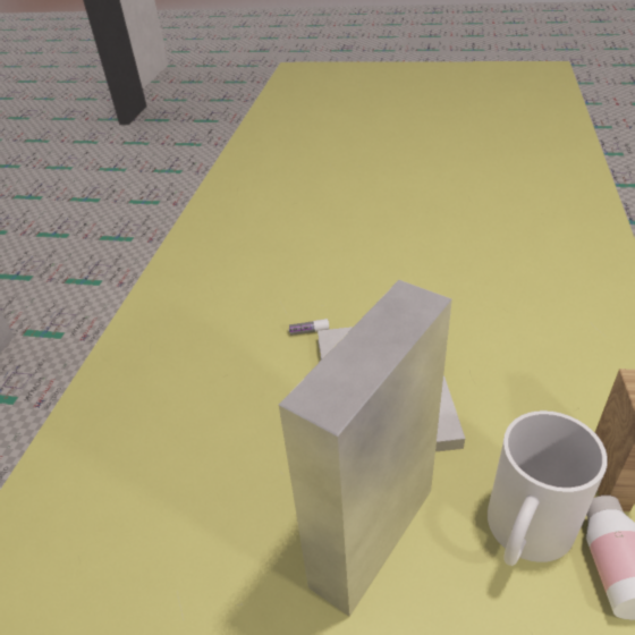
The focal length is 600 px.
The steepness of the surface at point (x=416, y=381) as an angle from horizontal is 90°.
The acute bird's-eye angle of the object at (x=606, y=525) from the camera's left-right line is 90°.
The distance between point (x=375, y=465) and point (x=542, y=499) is 0.149 m.
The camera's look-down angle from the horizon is 41°.
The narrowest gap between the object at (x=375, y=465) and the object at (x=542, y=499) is 0.055 m.
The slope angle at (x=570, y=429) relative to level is 90°.
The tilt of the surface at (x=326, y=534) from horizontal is 90°.
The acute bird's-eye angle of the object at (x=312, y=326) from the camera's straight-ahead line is 85°.
